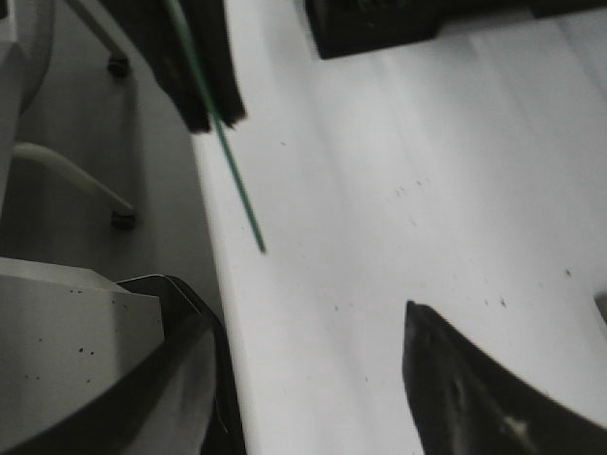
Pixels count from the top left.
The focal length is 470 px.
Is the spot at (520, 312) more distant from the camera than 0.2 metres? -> Yes.
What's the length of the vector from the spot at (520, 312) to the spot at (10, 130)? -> Around 0.422 metres.
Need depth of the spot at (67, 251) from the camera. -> Around 1.080 metres.
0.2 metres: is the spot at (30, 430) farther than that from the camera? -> Yes.
